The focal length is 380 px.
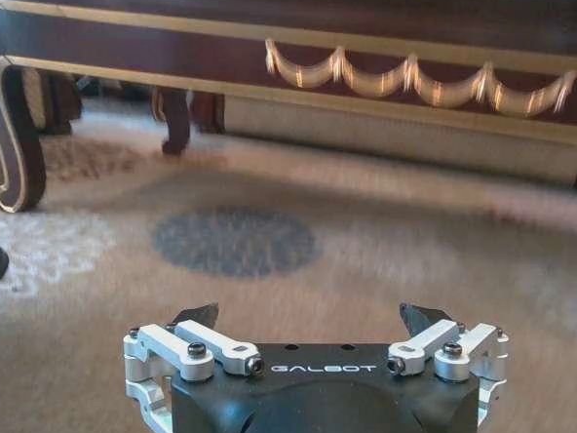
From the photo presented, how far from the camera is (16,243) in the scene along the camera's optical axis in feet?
2.324

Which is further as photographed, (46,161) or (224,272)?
(46,161)

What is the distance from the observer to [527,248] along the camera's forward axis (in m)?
0.971

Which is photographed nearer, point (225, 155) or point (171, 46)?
point (171, 46)

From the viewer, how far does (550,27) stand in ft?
1.716

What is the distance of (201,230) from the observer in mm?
855

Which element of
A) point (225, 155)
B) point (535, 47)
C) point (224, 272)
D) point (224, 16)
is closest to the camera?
point (535, 47)

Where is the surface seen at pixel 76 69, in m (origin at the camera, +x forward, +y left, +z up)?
(0.701, 0.388, 0.269)

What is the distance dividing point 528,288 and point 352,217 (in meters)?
0.443

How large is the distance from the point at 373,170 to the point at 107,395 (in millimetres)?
1405

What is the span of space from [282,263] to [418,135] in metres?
1.279

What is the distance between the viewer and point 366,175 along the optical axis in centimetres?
154.4

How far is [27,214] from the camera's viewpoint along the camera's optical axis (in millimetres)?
836

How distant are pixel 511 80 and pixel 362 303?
0.413m

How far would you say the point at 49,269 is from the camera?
25.02 inches

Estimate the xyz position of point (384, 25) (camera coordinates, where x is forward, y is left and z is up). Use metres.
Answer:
(0.566, -0.142, 0.283)

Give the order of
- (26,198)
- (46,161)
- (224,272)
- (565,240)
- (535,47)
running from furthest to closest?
(46,161)
(565,240)
(26,198)
(224,272)
(535,47)

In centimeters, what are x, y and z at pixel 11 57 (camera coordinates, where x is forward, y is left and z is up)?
(71.3, 51.5, 29.6)

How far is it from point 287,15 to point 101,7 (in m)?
0.319

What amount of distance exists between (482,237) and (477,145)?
0.827 meters

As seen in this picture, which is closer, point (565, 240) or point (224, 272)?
point (224, 272)

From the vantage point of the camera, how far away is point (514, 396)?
478 mm

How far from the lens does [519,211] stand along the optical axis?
4.243 feet
